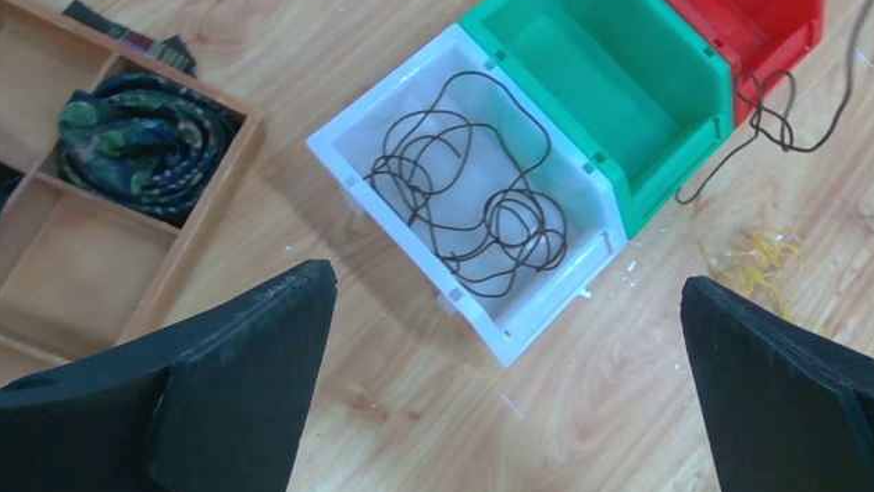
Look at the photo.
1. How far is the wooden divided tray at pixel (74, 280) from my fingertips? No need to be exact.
Right now, the wooden divided tray is 339 mm from the gripper tips.
